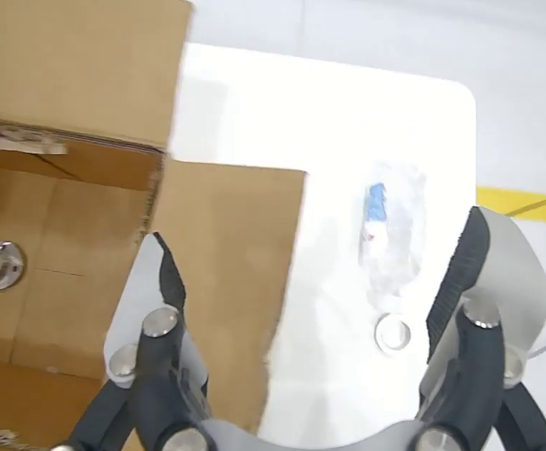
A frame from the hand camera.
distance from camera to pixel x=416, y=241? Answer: Pixel x=416, y=241 sits 413 mm from the camera.
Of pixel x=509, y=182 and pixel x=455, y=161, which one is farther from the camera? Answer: Of the pair pixel x=455, y=161 and pixel x=509, y=182, the one farther out is pixel x=509, y=182.
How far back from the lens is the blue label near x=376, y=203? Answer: In this image, the depth of the blue label near x=376, y=203 is roughly 402 mm.
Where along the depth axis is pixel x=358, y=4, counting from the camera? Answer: The camera is separated from pixel x=358, y=4 by 1140 mm.
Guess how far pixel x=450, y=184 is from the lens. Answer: The image puts pixel x=450, y=184 at a depth of 437 mm.
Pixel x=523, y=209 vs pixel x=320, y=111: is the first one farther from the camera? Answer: Yes
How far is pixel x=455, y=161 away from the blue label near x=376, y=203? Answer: distance from pixel x=455, y=161 to the blue label near x=376, y=203 is roughly 145 mm
